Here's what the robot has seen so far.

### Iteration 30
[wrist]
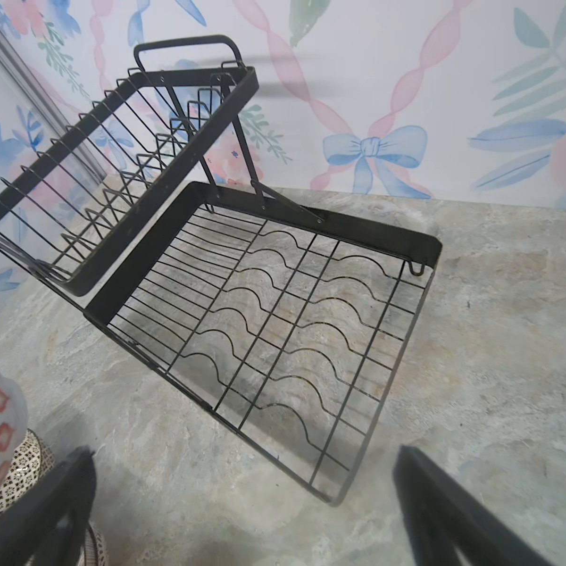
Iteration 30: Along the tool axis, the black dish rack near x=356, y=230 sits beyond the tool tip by 34.2 centimetres.

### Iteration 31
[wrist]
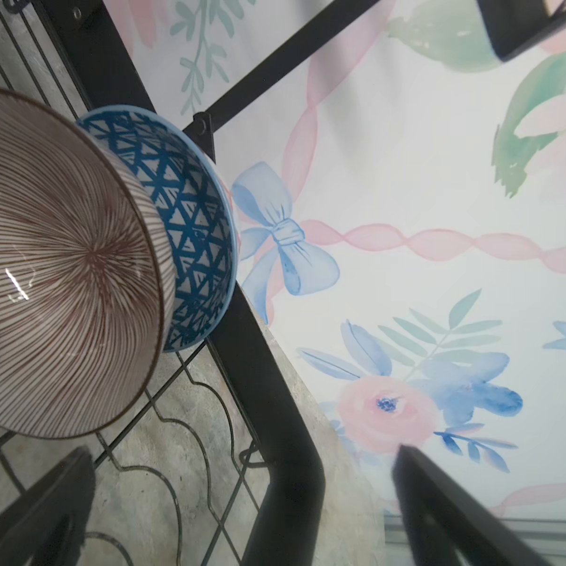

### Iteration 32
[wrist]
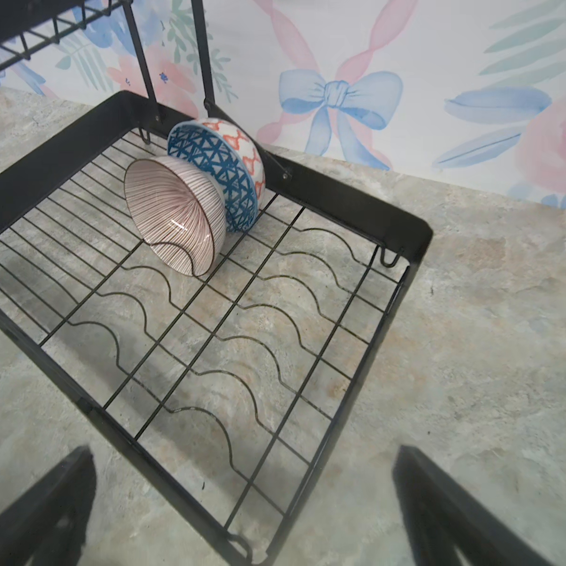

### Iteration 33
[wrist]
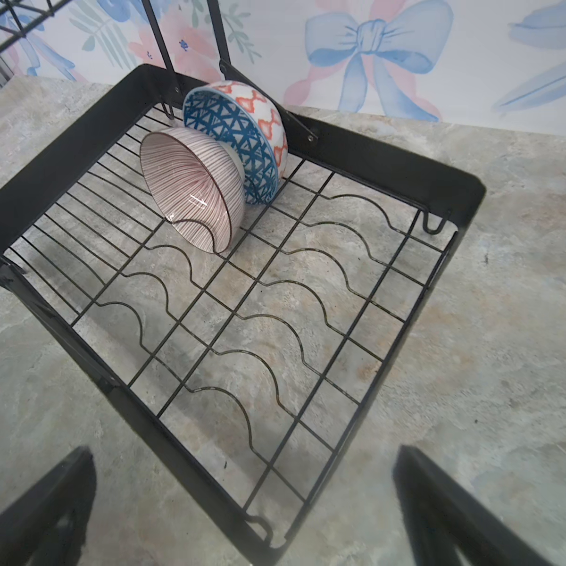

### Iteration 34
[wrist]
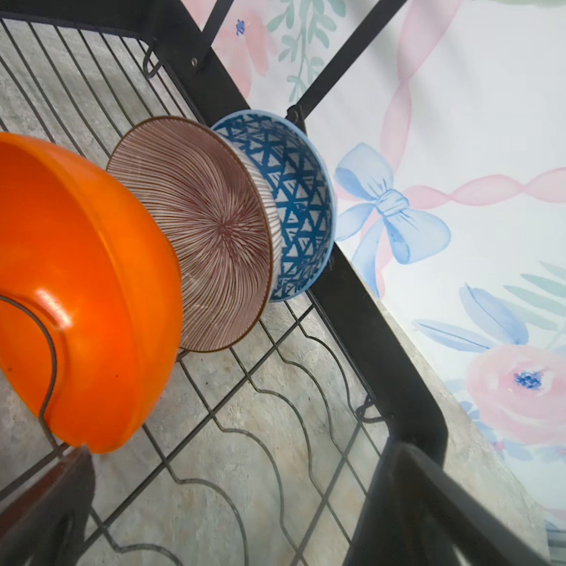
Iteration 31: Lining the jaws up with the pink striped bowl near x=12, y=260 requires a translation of 10.3 centimetres to the left and 3.2 centimetres up.
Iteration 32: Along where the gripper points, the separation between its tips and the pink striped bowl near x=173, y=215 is 27.7 centimetres.
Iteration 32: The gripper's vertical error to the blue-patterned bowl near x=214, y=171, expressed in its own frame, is 4.3 centimetres up.
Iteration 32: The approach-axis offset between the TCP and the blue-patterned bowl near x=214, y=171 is 24.3 centimetres.
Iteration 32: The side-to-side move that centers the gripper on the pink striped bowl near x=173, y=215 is 7.4 centimetres to the left.
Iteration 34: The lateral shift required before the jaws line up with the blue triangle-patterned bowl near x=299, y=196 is 3.4 centimetres to the right.
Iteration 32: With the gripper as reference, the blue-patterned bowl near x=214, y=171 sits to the left.
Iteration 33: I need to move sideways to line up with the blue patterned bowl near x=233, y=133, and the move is 0.7 centimetres to the left.
